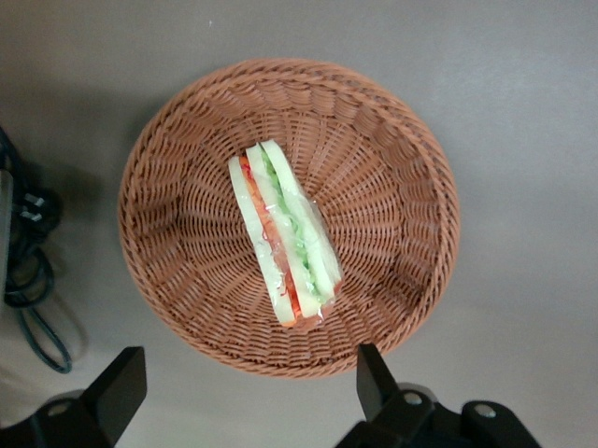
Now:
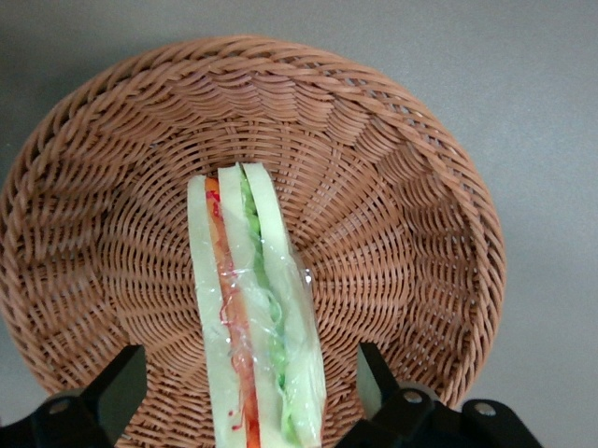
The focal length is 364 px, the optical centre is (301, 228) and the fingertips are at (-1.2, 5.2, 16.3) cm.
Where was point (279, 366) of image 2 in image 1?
[303, 257]
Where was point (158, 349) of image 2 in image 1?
[229, 290]
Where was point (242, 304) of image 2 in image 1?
[274, 227]
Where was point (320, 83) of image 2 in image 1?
[297, 78]
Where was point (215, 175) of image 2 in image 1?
[244, 154]
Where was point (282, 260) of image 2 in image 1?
[295, 196]
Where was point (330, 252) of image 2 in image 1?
[333, 193]
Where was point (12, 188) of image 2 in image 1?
[126, 186]
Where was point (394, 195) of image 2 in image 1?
[372, 145]
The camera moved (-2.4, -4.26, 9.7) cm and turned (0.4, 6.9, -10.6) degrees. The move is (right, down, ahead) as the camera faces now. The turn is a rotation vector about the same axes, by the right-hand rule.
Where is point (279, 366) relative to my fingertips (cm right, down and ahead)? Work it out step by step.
Match in image 1: (303, 257)
Lens distortion: small
Without the rotation = (303, 257) rotated by (-0.4, -6.9, 10.6) degrees = (254, 256)
Disparity in y = 256 - 366 = -110 px
Pixels from centre = 256 - 228 = 28 px
Depth = (focal length * move down - pixels from centre * move ahead) / disparity = (364 * (-4.26) - 28 * 9.7) / (-110) = (-1550.64 - 271.6) / (-110) = -1822.24 / (-110) = 16.6 cm
Right of the camera = (x - centre x) * depth / focal length = (279 - 301) * 16.6 / 364 = -1.0 cm
Down from the camera = (y - centre y) * depth / focal length = (366 - 228) * 16.6 / 364 = 6.3 cm
Offset = (right, down, depth) - fingertips = (-1.0, 6.3, 16.6) - (-1.2, 5.2, 16.3) = (0.2, 1.1, 0.3) cm
Would closing now pinch that exact spot? maybe
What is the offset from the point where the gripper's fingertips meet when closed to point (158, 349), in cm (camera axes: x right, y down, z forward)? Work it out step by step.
Match in image 1: (229, 290)
Lens distortion: small
Without the rotation = (229, 290) rotated by (-0.4, -6.9, 10.6) degrees = (171, 276)
Disparity in y = 276 - 349 = -73 px
Pixels from centre = 276 - 228 = 48 px
Depth = (focal length * move down - pixels from centre * move ahead) / disparity = (364 * (-4.26) - 48 * 9.7) / (-73) = (-1550.64 - 465.6) / (-73) = -2016.24 / (-73) = 27.6 cm
Right of the camera = (x - centre x) * depth / focal length = (158 - 301) * 27.6 / 364 = -10.8 cm
Down from the camera = (y - centre y) * depth / focal length = (349 - 228) * 27.6 / 364 = 9.2 cm
Offset = (right, down, depth) - fingertips = (-10.8, 9.2, 27.6) - (-1.2, 5.2, 16.3) = (-9.6, 4.0, 11.3) cm
Would closing now pinch that exact spot? no
